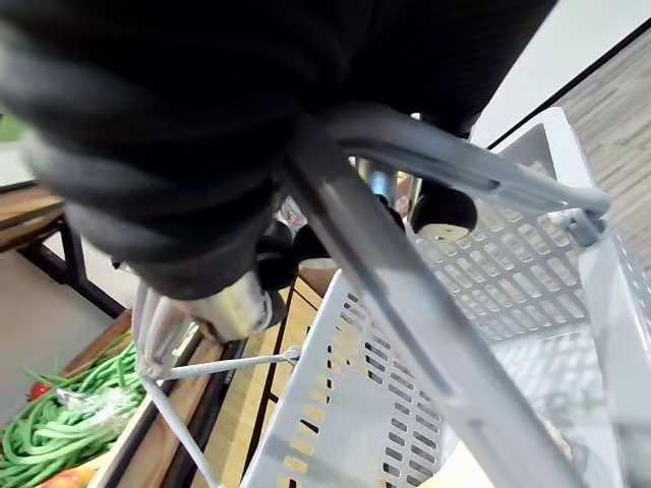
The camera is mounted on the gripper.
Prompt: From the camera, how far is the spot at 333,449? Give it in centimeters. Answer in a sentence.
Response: The z-distance from the camera to the spot at 333,449 is 25.7 centimetres.

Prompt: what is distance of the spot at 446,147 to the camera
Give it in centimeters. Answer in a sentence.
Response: Seen from the camera, the spot at 446,147 lies at a depth of 7.6 centimetres.

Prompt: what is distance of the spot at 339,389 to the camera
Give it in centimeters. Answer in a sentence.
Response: The spot at 339,389 appears at a camera distance of 28.4 centimetres.

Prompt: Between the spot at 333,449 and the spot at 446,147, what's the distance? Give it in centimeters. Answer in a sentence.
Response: The real-world distance between the spot at 333,449 and the spot at 446,147 is approximately 26.3 centimetres.

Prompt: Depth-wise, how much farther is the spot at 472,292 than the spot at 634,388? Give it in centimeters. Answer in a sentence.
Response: The depth of the spot at 472,292 exceeds that of the spot at 634,388 by 20.7 centimetres.

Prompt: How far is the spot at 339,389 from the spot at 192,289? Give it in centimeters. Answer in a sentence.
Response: Measured point to point, the spot at 339,389 and the spot at 192,289 are 24.7 centimetres apart.

